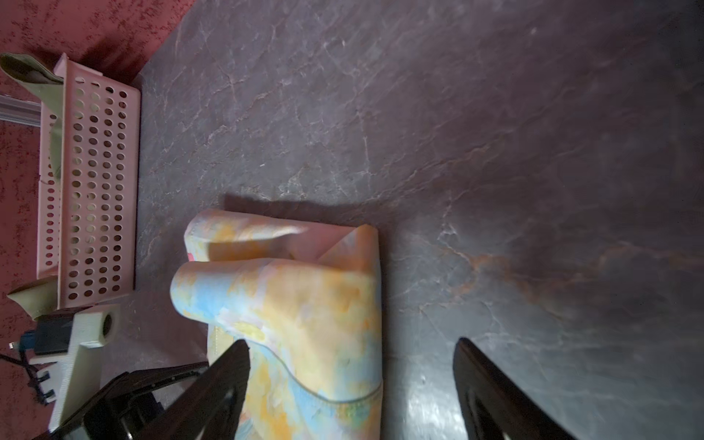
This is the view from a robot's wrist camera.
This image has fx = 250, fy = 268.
The depth at the spot at pixel (478, 126) is 4.9 inches.
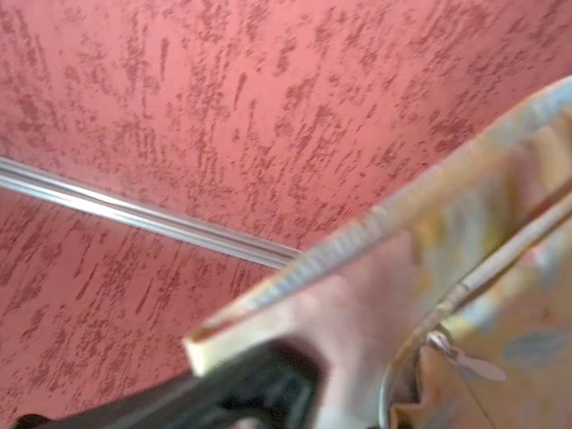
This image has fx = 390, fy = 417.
The depth at the spot at pixel (308, 288) is 3.6 inches.
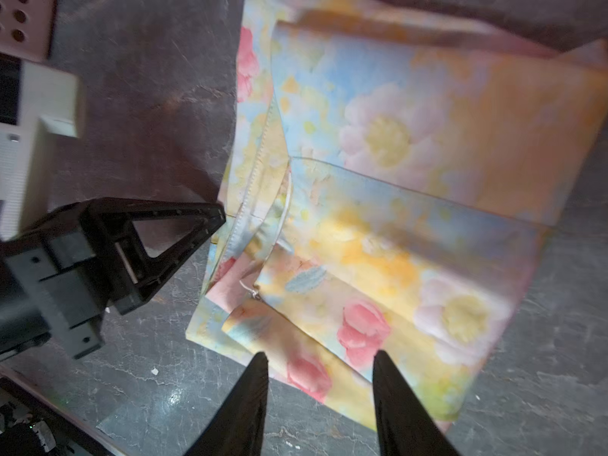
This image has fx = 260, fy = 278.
The depth at the spot at pixel (57, 438) is 13.2 inches.
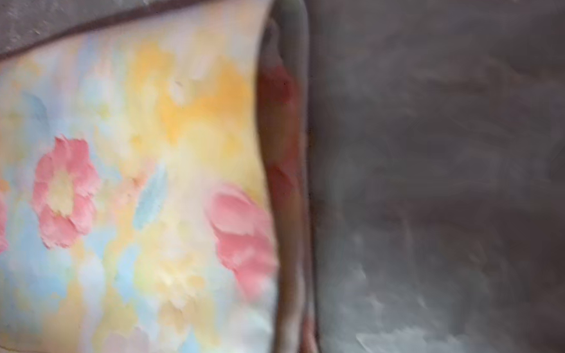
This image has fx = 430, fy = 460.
The depth at the spot at pixel (70, 301) is 7.4 inches.
